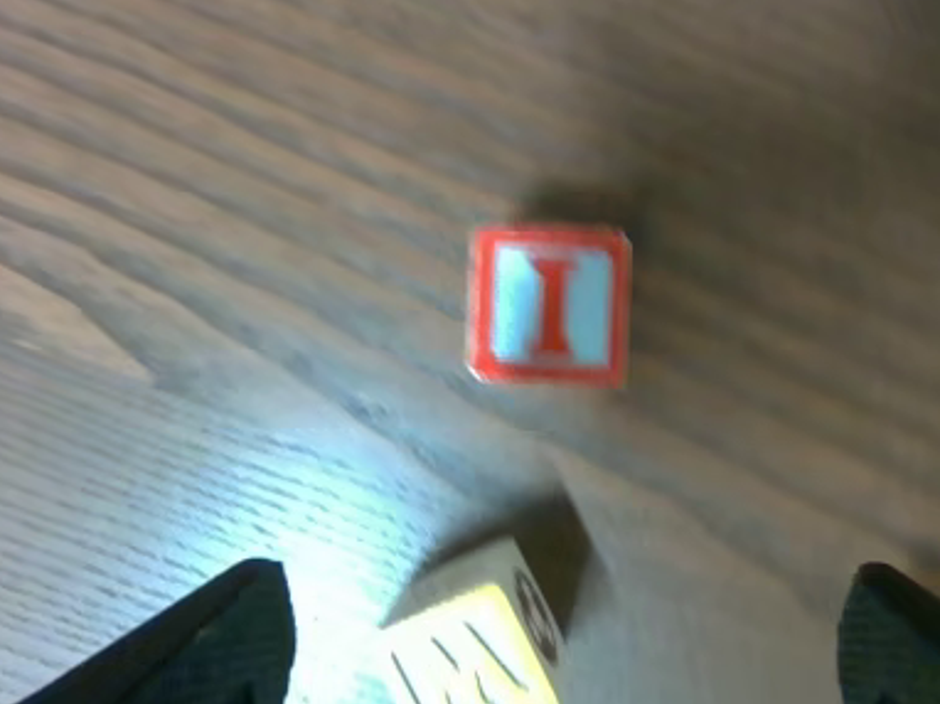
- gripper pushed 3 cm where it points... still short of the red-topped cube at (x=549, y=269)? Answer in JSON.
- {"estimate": true}
